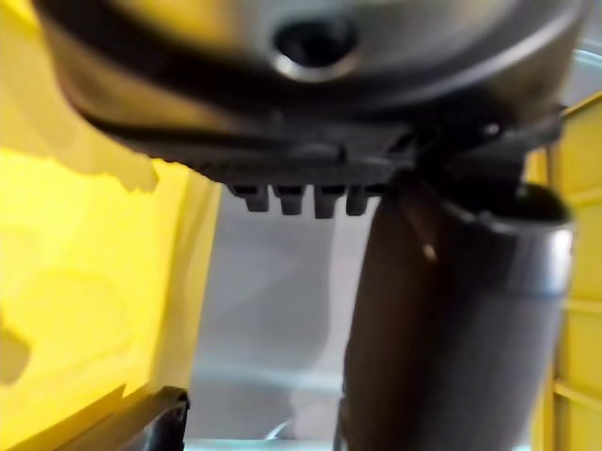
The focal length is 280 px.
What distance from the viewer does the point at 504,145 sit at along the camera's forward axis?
0.161 ft

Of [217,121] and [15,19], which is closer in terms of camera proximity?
[217,121]

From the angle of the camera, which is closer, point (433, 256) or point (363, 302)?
point (433, 256)

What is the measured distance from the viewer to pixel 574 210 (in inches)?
10.28

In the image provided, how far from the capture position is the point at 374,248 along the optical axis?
0.231 ft

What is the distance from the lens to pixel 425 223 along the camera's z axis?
2.03 inches

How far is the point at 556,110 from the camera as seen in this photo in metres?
0.05

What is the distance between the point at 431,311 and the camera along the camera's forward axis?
0.05 meters

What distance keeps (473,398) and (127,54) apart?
0.08 metres

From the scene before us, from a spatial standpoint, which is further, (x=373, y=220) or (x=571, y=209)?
(x=571, y=209)

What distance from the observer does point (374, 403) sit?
2.65 inches

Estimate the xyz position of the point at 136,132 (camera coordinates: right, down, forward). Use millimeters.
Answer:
(-32, -20, 51)

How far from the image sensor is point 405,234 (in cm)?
5.7

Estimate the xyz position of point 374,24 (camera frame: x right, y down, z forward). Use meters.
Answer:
(0.009, -0.030, 0.039)

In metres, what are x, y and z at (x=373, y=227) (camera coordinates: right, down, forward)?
(0.016, -0.003, 0.074)

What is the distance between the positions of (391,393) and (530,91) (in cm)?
6.3

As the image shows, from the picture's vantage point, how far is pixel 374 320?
0.217 feet

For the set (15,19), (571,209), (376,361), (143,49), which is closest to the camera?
(143,49)

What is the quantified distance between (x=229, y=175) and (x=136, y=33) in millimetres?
30

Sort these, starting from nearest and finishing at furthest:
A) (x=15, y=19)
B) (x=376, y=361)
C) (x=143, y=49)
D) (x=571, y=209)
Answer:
1. (x=143, y=49)
2. (x=376, y=361)
3. (x=15, y=19)
4. (x=571, y=209)

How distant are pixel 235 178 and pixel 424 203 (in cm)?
4.3

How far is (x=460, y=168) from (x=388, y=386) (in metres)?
0.05
